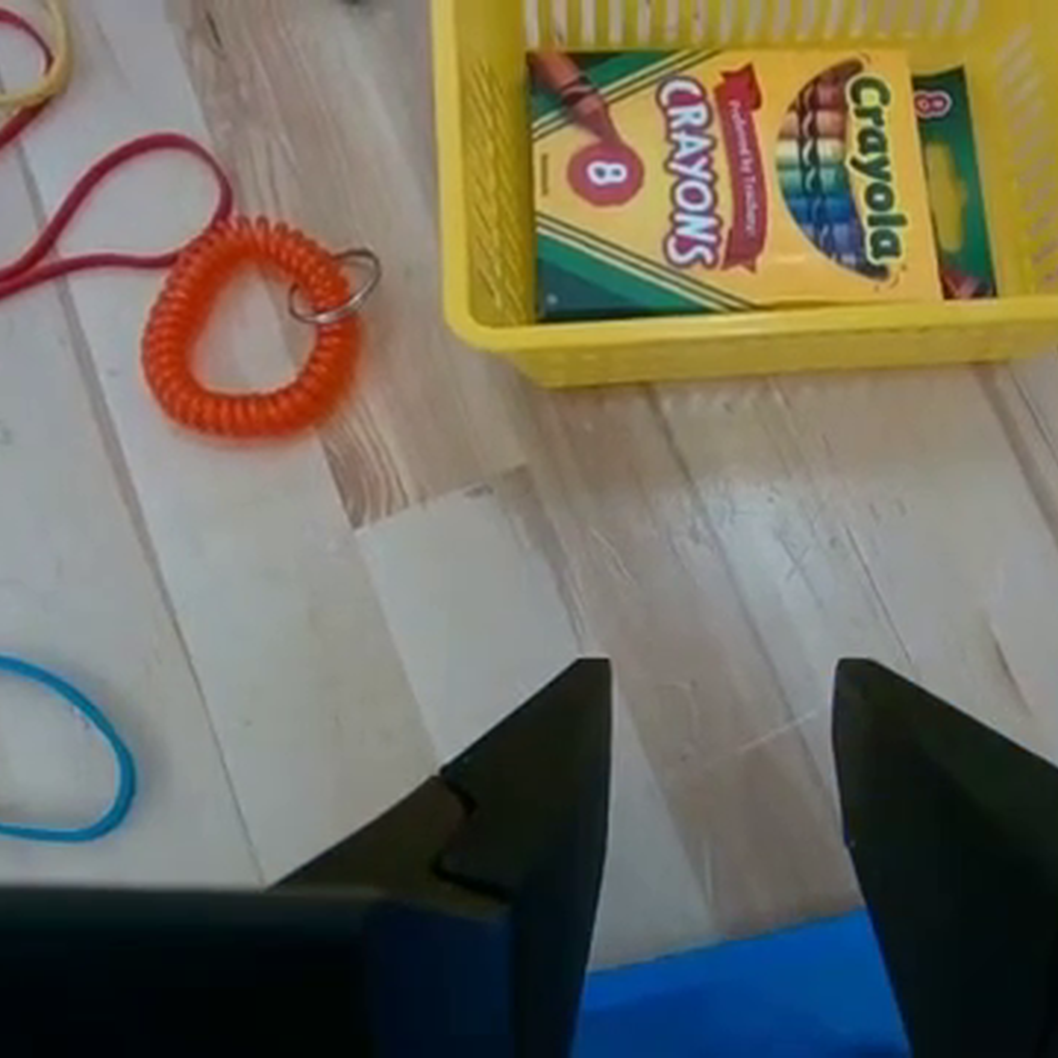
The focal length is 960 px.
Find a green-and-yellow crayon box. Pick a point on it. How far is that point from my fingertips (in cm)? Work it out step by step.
Where the fingertips would meet: at (727, 697), depth ≈ 10.9 cm
Green-and-yellow crayon box: at (727, 160), depth ≈ 23.2 cm
Forward = object depth - fingertip depth = 23.2 - 10.9 = 12.3 cm
Right of the fingertips ≈ 1.2 cm
Down from the fingertips ≈ -11.0 cm
Distance = √(forward² + right² + down²) = √(12.3² + 1.2² + (-11.0)²) = 16.5 cm
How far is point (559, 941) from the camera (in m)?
0.074
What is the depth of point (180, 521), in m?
0.221
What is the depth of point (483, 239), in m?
0.193
